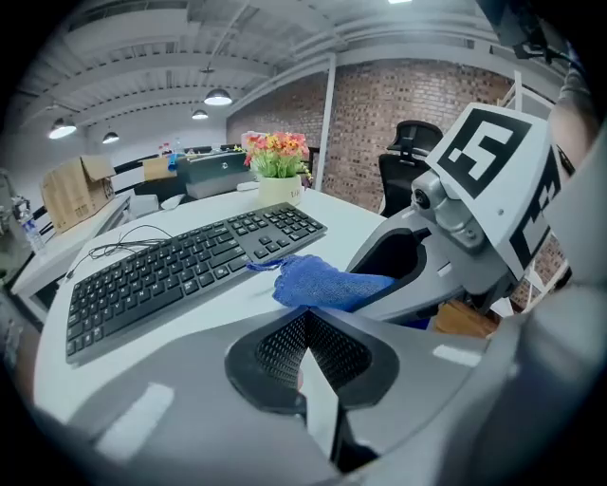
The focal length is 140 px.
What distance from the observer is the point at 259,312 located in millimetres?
135

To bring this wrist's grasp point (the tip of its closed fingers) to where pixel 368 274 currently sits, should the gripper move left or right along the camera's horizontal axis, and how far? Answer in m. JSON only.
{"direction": "right", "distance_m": 0.051}

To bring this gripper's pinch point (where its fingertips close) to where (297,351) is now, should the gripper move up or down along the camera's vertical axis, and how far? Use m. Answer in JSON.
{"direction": "down", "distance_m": 0.022}

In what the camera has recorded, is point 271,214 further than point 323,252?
Yes

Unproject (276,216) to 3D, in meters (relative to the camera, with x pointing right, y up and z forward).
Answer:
(-0.055, 0.044, 0.265)

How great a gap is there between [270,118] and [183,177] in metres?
3.461

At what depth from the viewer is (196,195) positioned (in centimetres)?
38.6

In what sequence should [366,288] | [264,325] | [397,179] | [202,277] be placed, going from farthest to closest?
[397,179]
[202,277]
[366,288]
[264,325]

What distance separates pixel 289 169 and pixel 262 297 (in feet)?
0.956

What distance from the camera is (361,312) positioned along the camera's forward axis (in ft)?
0.346

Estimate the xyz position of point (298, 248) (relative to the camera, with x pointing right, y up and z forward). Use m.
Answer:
(-0.012, -0.013, 0.228)

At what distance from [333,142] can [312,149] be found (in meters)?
0.353

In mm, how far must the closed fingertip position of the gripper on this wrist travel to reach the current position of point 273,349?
55

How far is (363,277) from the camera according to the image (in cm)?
12.2

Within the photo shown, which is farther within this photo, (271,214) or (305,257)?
(271,214)

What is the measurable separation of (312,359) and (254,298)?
8.6 cm

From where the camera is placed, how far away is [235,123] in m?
3.728

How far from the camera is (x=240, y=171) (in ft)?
1.578

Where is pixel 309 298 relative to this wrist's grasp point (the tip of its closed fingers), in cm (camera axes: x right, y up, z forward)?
(-0.5, 0.3, 0.8)

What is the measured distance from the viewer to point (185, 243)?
17.1cm

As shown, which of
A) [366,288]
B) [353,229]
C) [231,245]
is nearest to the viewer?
[366,288]

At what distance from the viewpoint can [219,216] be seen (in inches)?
11.72

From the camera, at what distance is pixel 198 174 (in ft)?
1.156

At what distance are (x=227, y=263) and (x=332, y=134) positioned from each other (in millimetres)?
2446

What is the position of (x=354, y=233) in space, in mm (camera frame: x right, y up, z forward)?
(101, 14, 287)

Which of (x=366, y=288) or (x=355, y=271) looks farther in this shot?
(x=355, y=271)

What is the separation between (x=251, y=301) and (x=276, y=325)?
0.087m
